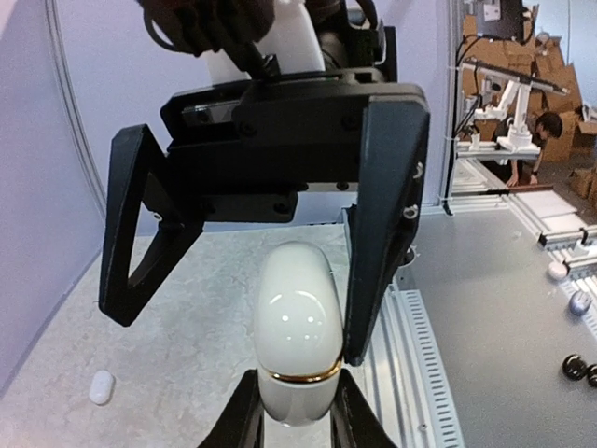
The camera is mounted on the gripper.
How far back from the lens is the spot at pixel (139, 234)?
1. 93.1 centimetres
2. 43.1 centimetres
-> 1
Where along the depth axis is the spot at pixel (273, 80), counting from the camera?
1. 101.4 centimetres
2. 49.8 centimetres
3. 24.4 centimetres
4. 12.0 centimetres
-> 4
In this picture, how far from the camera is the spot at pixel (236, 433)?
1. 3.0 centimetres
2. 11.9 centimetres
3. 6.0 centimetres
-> 3
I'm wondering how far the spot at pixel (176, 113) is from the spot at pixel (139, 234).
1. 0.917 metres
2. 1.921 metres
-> 1
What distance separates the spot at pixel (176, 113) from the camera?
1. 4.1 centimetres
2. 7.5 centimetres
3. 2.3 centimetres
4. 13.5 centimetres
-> 4
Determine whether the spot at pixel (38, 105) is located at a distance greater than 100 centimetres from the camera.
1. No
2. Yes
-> 1
